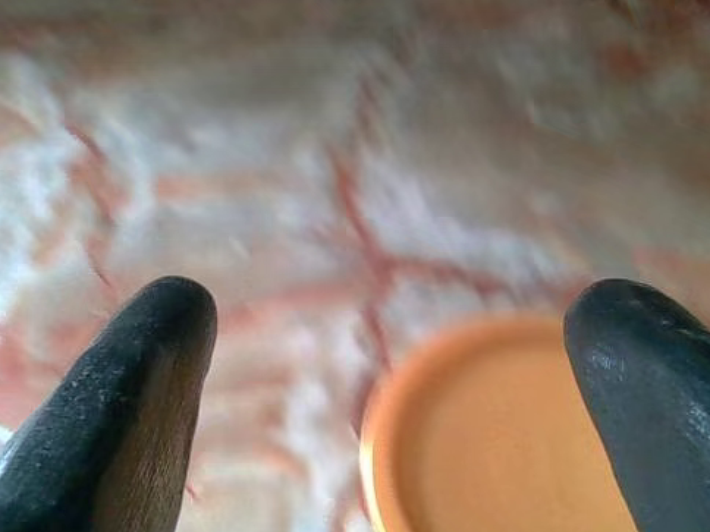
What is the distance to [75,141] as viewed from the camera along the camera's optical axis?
0.425 meters

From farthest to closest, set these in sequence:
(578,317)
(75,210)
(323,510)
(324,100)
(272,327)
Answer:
(324,100) → (75,210) → (272,327) → (323,510) → (578,317)

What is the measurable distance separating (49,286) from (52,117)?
0.571ft

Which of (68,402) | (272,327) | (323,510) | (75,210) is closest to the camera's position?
(68,402)

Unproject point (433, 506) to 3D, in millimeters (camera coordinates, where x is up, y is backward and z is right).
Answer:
(-80, -195, 26)

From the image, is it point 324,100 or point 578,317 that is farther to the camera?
point 324,100

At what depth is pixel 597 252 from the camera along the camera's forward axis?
1.109 ft

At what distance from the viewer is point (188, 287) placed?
0.322ft

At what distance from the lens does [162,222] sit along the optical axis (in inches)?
14.42

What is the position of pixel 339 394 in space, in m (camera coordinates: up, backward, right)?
(-0.061, -0.283, -0.007)

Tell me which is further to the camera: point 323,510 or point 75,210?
point 75,210

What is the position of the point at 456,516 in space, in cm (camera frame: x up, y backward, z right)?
(-8.3, -19.4, 3.4)

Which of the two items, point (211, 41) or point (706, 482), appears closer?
point (706, 482)

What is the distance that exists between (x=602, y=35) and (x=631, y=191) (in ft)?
0.648

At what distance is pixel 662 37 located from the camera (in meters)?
0.498

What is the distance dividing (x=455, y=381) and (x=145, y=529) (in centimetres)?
16.9

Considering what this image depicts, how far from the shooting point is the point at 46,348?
1.006 ft

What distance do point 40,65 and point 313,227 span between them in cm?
31.1

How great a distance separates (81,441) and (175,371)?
0.067ft

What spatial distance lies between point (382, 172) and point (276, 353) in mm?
151

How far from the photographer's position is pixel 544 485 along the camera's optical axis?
0.660 feet

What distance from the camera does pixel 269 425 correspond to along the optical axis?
27.4cm

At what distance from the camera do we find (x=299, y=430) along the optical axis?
0.272 meters
